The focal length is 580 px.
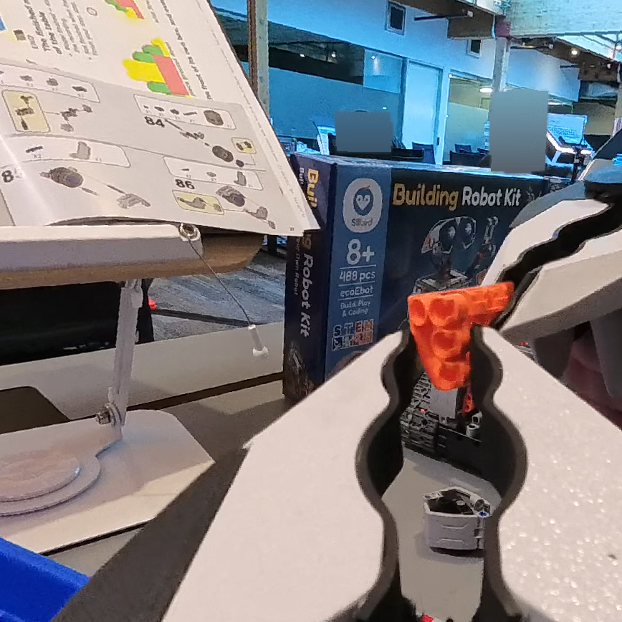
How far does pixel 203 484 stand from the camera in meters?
0.090

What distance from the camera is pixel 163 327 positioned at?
10.482 ft

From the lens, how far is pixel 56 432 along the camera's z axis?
505 millimetres

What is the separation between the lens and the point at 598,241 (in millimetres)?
170

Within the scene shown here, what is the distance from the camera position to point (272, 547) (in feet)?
0.250

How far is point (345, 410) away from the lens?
0.337 ft
